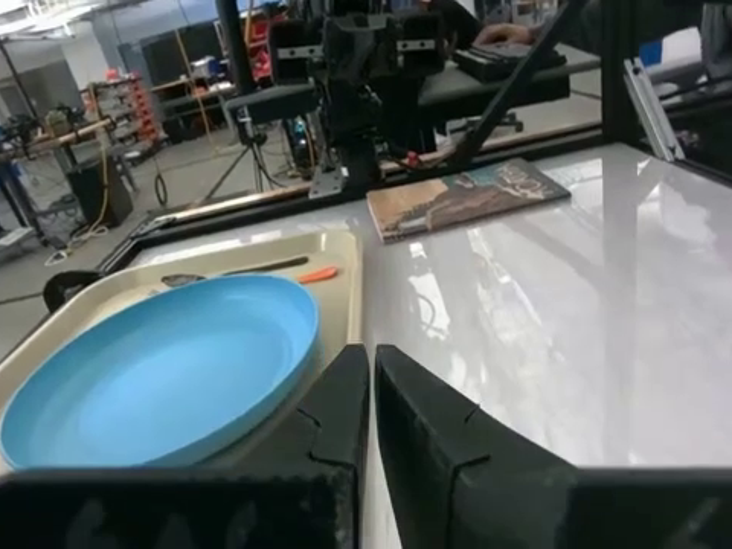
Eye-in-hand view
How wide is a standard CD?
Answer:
A standard CD is 12 centimetres across.
Checking: how far is pixel (697, 141) from my camera right now? (Unit: millimeters) Tell me briefly.
Answer:
745 millimetres or so.
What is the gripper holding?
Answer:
Nothing
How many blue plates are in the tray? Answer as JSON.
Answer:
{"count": 1}
In terms of depth, which comes first from the camera: the plate at (163, 372) or pixel (391, 226)? Tell me briefly.
Answer:
The plate at (163, 372) is nearer.
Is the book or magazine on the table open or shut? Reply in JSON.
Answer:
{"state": "shut"}
